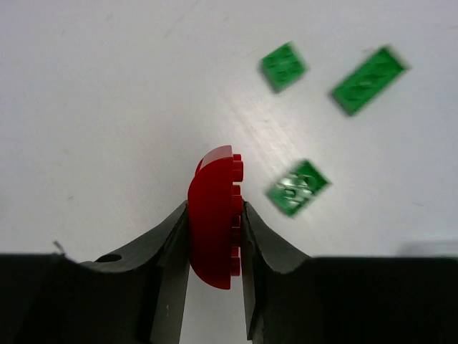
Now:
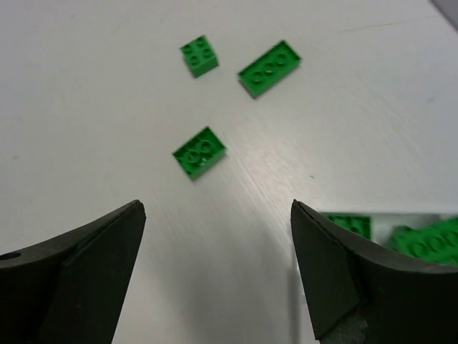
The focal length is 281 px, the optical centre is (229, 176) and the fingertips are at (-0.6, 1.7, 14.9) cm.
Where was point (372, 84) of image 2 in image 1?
out of view
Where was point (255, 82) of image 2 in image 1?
[353, 97]
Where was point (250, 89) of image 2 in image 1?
[346, 105]
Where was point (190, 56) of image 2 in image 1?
[276, 71]
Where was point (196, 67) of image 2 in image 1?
[282, 83]
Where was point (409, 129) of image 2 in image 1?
out of view
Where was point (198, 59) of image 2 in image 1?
[286, 75]
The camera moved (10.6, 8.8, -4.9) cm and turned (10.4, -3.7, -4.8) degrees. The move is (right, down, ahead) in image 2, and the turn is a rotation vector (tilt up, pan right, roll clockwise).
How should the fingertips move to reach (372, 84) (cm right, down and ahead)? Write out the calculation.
In image 1: out of view, so can't triangulate
Depth by eye ≈ 29.7 cm
Right of the camera ≈ 15.3 cm
Down from the camera ≈ -9.8 cm
From the fingertips = (right, down, depth) − fingertips = (15.3, -9.8, 29.7) − (-0.6, 1.7, 14.9) = (15.9, -11.5, 14.8) cm
Between the fingers? no
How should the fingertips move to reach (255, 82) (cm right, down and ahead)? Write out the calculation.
In image 1: (353, 97)
Lens distortion: small
With the camera's turn undone = (353, 97) rotated by (-10.4, 3.7, 4.8) degrees = (375, 160)
Shift in x = 375 − 255 = 120 px
Pixels from centre = 375 − 229 = 146 px
Depth = (focal length × move right − pixels from centre × move ahead) ÷ shift = (281 × 10.6 − 146 × (-4.9)) ÷ 120 = (2978.6 − (-715.4)) ÷ 120 = 3694 ÷ 120 = 30.8 cm
Right of the camera = (x − centre x) × depth ÷ focal length = (255 − 229) × 30.8 ÷ 281 = 2.8 cm
Down from the camera = (y − centre y) × depth ÷ focal length = (82 − 176) × 30.8 ÷ 281 = -10.3 cm
From the fingertips = (right, down, depth) − fingertips = (2.8, -10.3, 30.8) − (-0.6, 1.7, 14.9) = (3.4, -12.0, 15.9) cm
Between the fingers? no
